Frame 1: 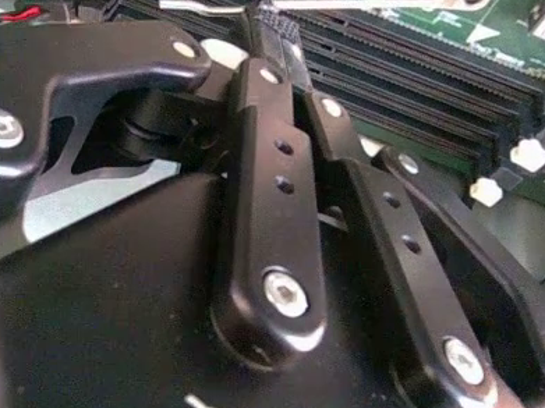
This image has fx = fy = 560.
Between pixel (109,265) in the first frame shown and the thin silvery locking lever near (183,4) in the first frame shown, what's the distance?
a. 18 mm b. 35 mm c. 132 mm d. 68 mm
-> c
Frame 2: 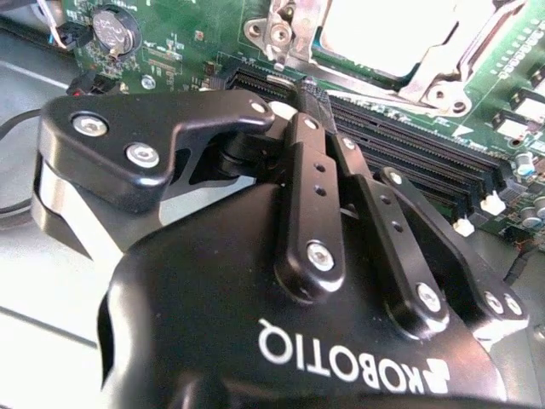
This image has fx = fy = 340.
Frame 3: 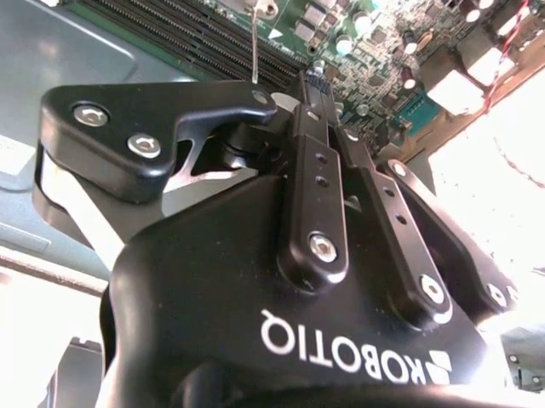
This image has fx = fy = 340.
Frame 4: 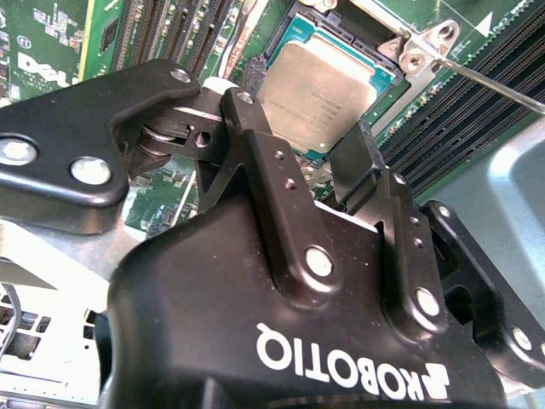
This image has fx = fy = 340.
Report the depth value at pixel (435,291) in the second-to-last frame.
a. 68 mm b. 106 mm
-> a
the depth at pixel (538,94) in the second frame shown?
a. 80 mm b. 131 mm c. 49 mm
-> b
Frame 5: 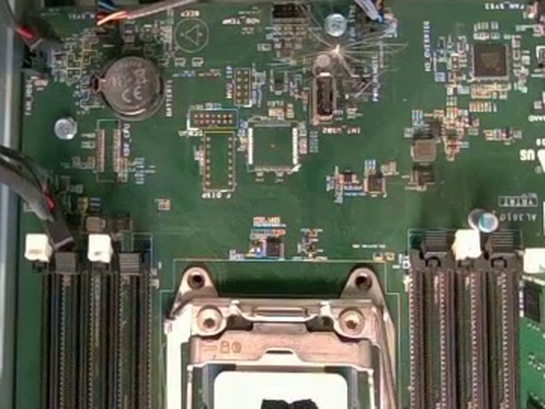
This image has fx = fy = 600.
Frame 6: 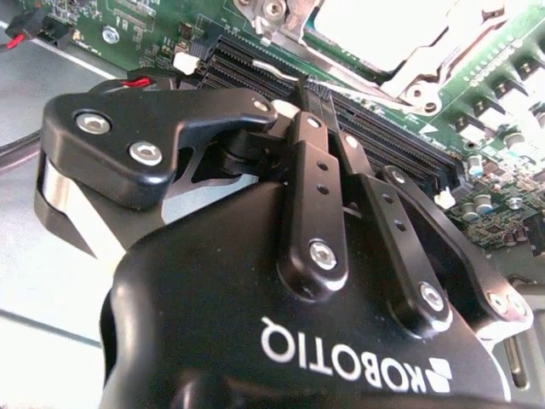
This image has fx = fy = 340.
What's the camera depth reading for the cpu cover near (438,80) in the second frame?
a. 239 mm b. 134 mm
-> b
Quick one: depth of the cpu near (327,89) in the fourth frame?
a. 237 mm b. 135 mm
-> b
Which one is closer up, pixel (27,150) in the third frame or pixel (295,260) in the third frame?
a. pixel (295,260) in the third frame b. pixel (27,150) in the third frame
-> a
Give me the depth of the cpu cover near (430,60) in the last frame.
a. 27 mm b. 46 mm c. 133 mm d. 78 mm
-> c
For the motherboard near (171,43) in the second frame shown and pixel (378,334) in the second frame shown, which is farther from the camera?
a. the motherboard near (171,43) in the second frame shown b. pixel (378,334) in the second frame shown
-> a
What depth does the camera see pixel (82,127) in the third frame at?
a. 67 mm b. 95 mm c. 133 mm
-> a
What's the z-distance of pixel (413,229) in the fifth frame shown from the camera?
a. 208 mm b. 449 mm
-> a
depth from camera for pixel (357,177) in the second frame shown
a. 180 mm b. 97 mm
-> b
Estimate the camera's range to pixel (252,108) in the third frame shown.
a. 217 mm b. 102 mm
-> b
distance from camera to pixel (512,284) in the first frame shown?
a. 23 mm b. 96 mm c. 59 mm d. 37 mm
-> b
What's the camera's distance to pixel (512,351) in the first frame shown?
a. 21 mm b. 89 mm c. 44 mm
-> b
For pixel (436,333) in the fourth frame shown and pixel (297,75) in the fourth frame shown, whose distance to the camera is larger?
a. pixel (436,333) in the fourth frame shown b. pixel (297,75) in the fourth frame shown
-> b
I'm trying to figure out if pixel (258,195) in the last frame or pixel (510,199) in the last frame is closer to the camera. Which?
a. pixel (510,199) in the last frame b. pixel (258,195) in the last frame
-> b
